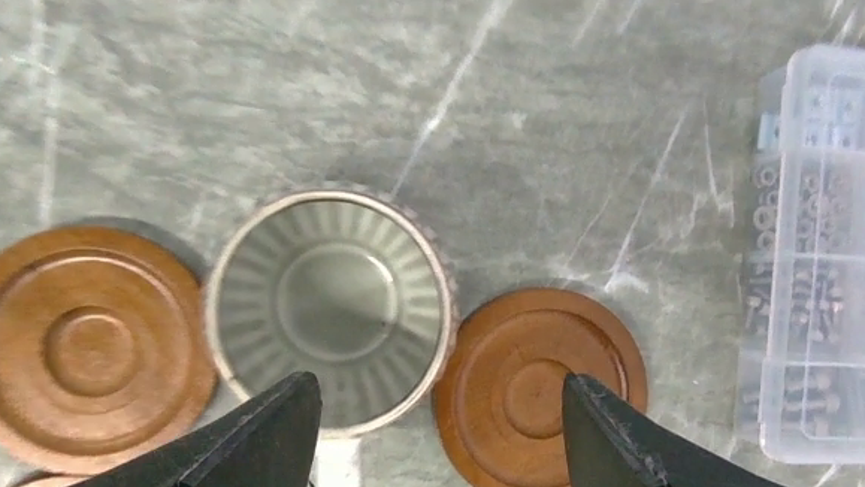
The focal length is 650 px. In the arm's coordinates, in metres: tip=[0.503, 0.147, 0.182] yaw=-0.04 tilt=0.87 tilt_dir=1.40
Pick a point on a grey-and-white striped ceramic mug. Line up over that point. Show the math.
Grey-and-white striped ceramic mug: at (327, 301)
Going straight down, the gripper lands at: (406, 345)
Gap right in the picture ≈ -0.034 m
Gap up in the picture ≈ 0.018 m
Picture right, in the arm's axes = (cos(yaw), sin(yaw)) = (cos(-0.04), sin(-0.04)) = (0.999, -0.040)
Picture up, in the arm's axes = (-sin(yaw), cos(yaw)) = (0.040, 0.999)
Move = gap right × picture right + gap up × picture up = -0.034 × (0.999, -0.040) + 0.018 × (0.040, 0.999) = (-0.033, 0.019) m
Goal = tip + move = (0.503, 0.147) + (-0.033, 0.019) = (0.470, 0.166) m
Distance to move = √((-0.033)² + 0.019²) = 0.038 m
Lined up to begin with (within 0.02 m)? 0.038 ≥ 0.02, so no
